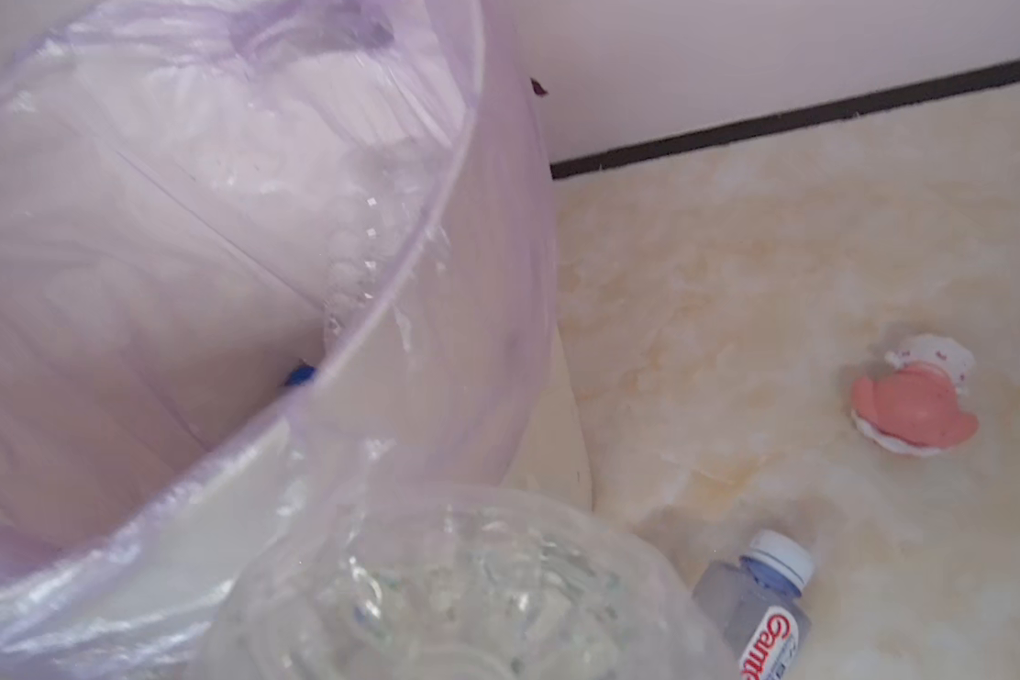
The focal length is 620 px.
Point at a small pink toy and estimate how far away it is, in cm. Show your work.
Position in the image: (907, 412)
Edges: (909, 338), (916, 455)
Span in the image = √((916 - 909)² + (455 - 338)²) = 117 px
Physical span ≈ 6.5 cm
Depth = focal length · physical span / span in the image = 620 · 6.5 / 117 = 34.4 cm
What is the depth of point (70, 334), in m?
0.32
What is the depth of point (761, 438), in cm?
39.3
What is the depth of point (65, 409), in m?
0.31
